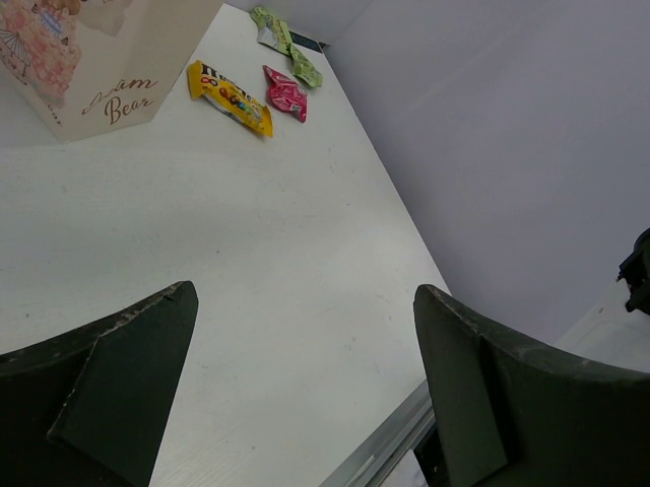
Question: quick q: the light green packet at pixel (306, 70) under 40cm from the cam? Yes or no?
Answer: no

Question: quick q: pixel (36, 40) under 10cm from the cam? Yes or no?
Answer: no

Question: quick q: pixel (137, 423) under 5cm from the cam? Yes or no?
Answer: no

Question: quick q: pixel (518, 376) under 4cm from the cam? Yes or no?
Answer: no

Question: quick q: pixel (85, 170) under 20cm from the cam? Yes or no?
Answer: no

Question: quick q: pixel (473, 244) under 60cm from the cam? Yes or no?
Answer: no

